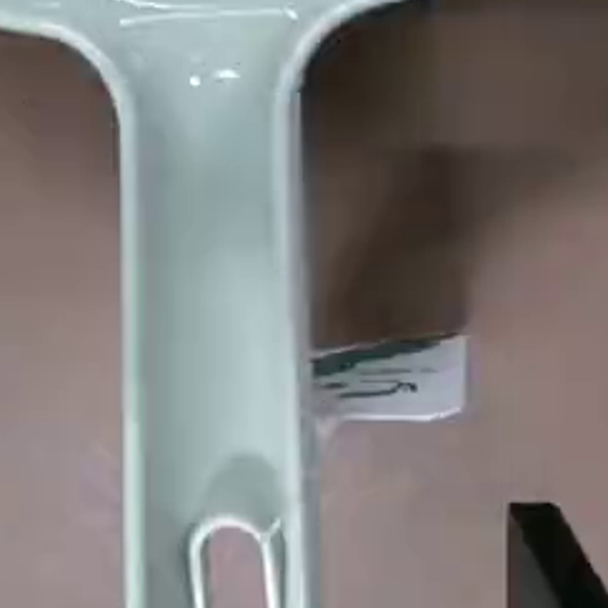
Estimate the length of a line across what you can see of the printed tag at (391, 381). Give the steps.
Actual size: about 1.9 cm
Edges: (388, 341), (394, 418)
Size in pixels = sqrt((394 - 388)^2 + (418 - 341)^2) = 77 px
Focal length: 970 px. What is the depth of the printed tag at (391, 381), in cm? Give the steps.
Distance from the camera = focal length * actual size / size in pixels = 970 * 1.9 / 77 = 23.9 cm
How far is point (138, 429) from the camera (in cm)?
14.9
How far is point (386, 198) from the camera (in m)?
0.221
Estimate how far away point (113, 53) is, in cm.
15.7
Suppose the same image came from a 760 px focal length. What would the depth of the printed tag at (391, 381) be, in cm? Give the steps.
Distance from the camera = focal length * actual size / size in pixels = 760 * 1.9 / 77 = 18.8 cm
